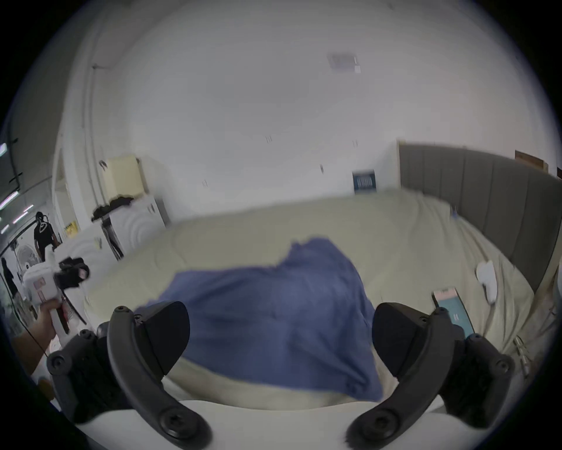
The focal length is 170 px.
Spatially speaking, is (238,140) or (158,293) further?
(238,140)

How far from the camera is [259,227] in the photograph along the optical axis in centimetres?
87.2

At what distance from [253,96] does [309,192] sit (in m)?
0.863

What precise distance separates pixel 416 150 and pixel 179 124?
1.821 meters

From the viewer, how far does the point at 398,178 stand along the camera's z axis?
40.45 inches

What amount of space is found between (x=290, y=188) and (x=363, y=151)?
62.6 centimetres

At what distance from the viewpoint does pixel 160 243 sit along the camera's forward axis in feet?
3.044

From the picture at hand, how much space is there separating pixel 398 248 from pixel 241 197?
1174 mm

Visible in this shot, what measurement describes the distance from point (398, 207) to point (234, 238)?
83.7 centimetres

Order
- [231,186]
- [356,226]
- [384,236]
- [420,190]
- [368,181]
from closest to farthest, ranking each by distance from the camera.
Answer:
[384,236] → [356,226] → [420,190] → [368,181] → [231,186]

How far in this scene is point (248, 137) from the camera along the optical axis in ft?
3.711

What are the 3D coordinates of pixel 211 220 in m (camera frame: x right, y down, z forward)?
(-0.520, -0.033, 1.166)

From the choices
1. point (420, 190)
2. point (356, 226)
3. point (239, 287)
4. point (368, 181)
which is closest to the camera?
point (239, 287)

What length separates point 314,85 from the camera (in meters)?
0.894

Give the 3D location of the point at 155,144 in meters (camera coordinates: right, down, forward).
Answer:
(-1.277, -0.816, 1.242)

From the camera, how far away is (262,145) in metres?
1.143

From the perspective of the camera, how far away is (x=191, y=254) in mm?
716

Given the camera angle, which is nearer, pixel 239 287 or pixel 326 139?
pixel 239 287

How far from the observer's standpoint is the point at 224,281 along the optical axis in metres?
0.480

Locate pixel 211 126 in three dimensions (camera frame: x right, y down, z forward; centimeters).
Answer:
(-56.4, -80.3, 112.2)

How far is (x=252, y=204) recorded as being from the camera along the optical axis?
1.347 m

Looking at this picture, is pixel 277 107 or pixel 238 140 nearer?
pixel 277 107

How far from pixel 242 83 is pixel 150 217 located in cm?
143.3
